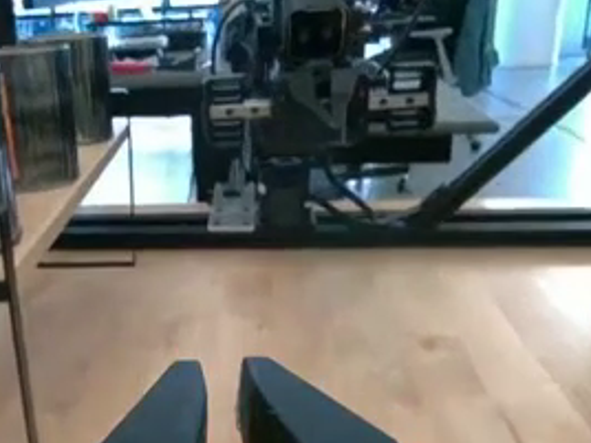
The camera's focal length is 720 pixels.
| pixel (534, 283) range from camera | 70.1 cm |
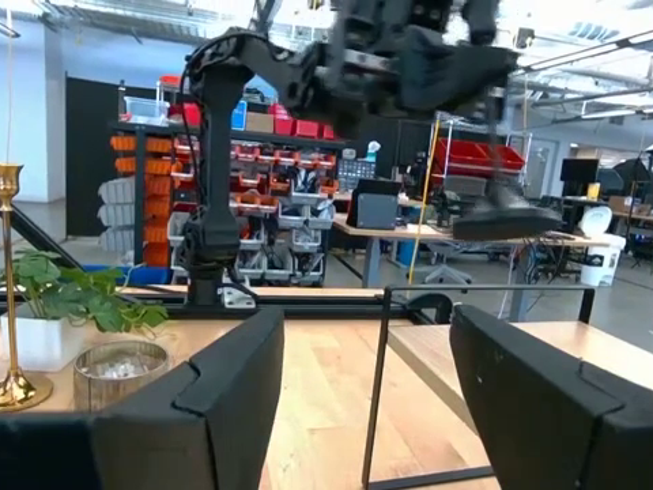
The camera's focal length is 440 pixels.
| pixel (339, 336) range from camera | 70.1 cm |
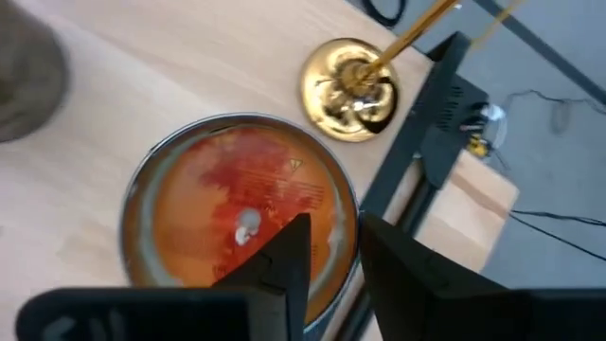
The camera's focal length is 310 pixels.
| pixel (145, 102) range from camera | 17.6 cm |
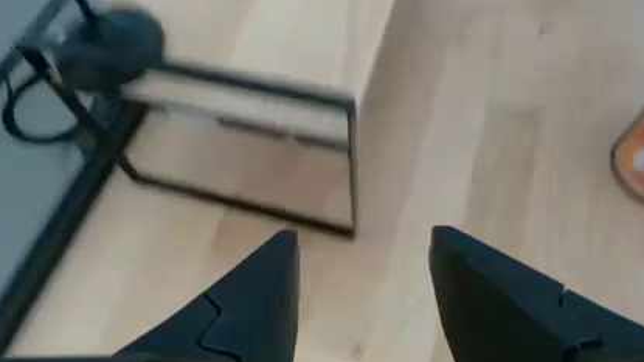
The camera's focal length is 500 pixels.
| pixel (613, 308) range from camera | 36.8 cm |
